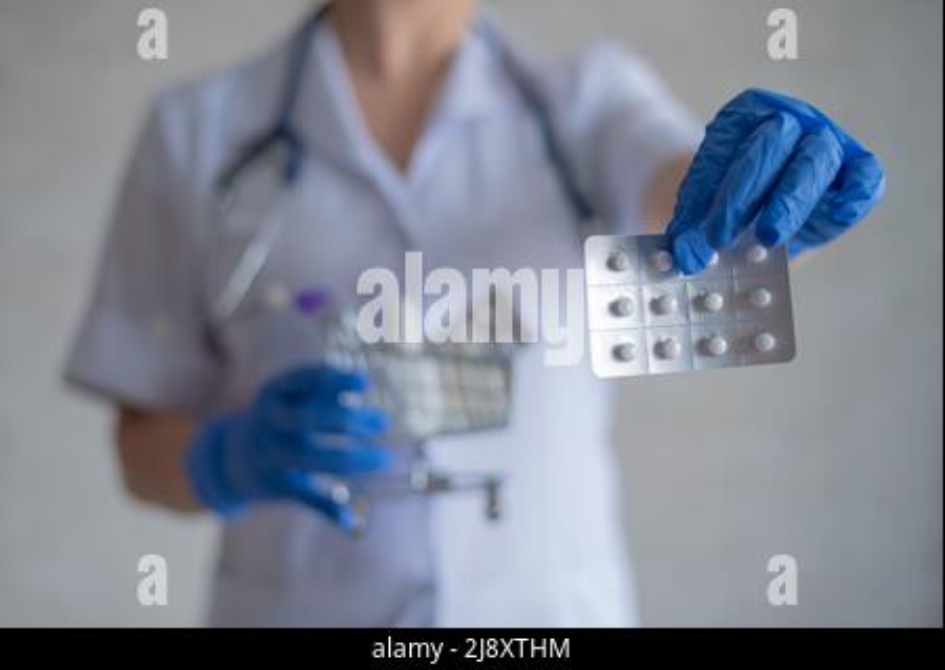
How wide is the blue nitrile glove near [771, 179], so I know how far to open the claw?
Close to 3.9 inches.
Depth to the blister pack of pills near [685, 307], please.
Its depth is about 24.0 inches.
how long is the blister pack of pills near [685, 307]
It's 3.5 inches long.
